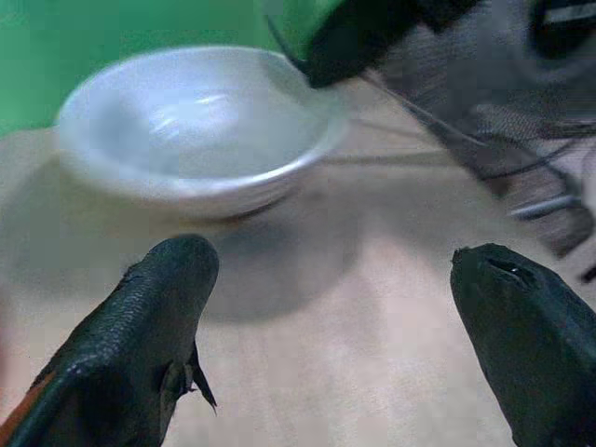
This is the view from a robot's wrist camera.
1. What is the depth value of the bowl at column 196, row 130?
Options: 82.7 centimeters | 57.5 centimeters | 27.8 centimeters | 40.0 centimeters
27.8 centimeters
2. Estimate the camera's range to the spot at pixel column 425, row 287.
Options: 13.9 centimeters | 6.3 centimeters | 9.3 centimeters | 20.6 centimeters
20.6 centimeters
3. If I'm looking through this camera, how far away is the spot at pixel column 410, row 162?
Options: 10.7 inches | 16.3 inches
10.7 inches
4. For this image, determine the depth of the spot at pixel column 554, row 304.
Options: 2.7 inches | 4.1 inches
2.7 inches
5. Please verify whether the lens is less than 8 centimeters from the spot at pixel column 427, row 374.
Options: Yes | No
No
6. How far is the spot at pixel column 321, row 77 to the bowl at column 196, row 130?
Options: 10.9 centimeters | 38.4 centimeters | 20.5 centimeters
10.9 centimeters
